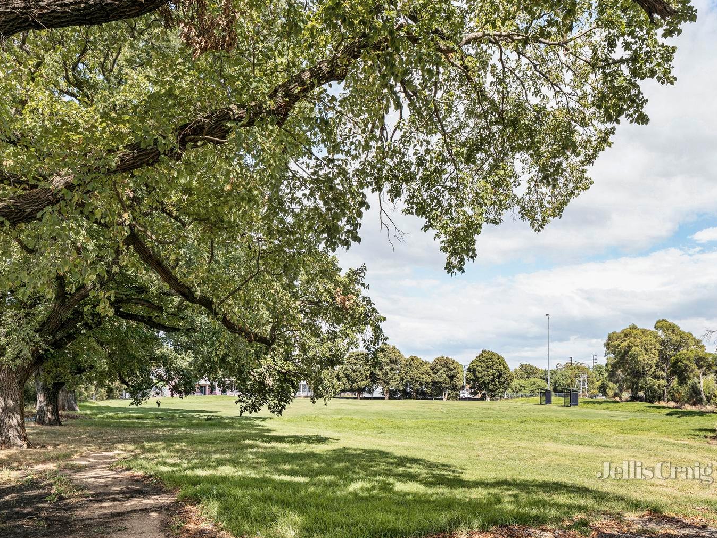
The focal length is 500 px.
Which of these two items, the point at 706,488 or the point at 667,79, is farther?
the point at 706,488

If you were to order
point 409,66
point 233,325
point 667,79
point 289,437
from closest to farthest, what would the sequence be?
point 409,66 < point 667,79 < point 233,325 < point 289,437

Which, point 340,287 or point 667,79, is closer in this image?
point 667,79

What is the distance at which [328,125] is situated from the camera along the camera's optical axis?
7.66 m

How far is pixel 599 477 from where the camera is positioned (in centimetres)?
1195

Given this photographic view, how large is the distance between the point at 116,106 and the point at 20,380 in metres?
9.78

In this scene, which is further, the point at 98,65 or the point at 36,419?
the point at 36,419

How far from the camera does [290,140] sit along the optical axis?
7.41m

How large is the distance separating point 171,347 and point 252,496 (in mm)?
16835

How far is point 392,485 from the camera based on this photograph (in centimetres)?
968

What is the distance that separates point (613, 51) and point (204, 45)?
22.3ft

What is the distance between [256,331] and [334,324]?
2640 millimetres

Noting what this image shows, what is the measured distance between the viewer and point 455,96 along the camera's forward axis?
10.9 metres

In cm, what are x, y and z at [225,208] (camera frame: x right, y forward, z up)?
(-255, 981, 117)

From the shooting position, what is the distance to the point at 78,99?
13.9 meters

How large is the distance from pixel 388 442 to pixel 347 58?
700 inches

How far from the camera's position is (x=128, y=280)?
16.0 meters

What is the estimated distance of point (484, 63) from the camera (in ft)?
33.6

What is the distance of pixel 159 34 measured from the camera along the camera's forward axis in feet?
37.2

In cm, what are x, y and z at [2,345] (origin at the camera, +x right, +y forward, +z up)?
(-999, 1464, -215)

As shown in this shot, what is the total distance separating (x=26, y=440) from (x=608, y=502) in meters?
16.4

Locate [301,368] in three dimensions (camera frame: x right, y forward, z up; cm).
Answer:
(-198, 1772, -350)

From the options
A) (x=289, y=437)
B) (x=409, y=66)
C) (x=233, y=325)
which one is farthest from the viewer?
(x=289, y=437)
